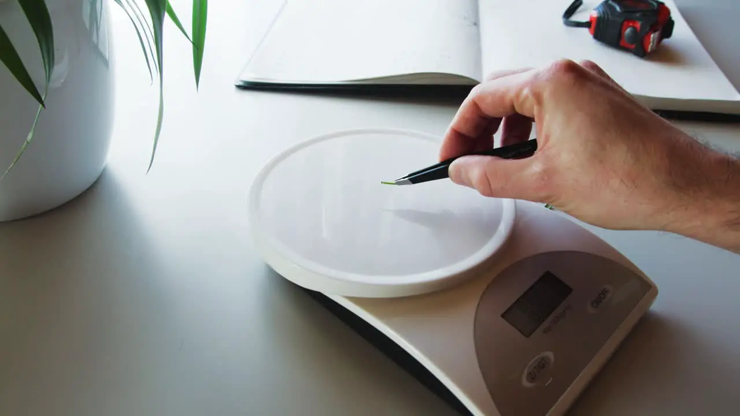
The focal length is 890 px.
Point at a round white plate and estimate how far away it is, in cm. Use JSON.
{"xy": [370, 218], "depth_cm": 48.1}
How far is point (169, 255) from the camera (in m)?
0.513
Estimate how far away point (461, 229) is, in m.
0.477
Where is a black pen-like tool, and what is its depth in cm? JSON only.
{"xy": [444, 165], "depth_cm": 48.7}
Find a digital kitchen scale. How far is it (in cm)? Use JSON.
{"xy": [447, 271], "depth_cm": 44.9}
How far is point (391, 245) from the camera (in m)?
0.465
